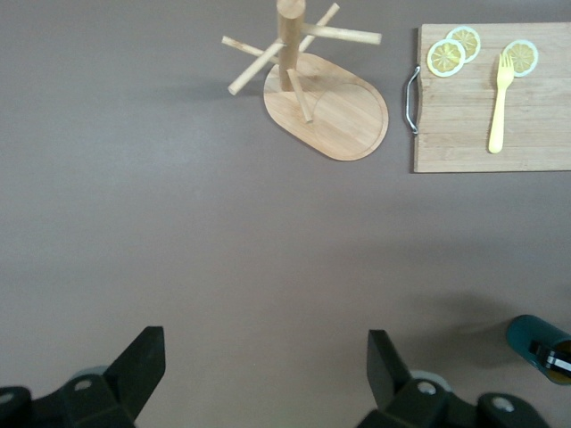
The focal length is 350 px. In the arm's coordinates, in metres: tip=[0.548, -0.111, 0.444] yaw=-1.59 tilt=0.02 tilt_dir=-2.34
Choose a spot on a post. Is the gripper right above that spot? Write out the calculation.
Post: at (286, 27)
Spot straight below the gripper: (279, 227)
Offset right in the picture ≈ 0.016 m
Offset up in the picture ≈ 0.220 m
Picture right, in the arm's axes = (cos(yaw), sin(yaw)) = (cos(-1.59), sin(-1.59)) = (-0.019, -1.000)
Picture up, in the arm's axes = (-sin(yaw), cos(yaw)) = (1.000, -0.019)
Move = offset right × picture right + offset up × picture up = 0.016 × (-0.019, -1.000) + 0.220 × (1.000, -0.019) = (0.220, -0.020) m
New position = tip + move = (0.548, -0.111) + (0.220, -0.020) = (0.768, -0.131) m
Length of the move = √(0.220² + (-0.020)²) = 0.221 m
Lined up (within 0.02 m)? 0.221 ≥ 0.02, so no
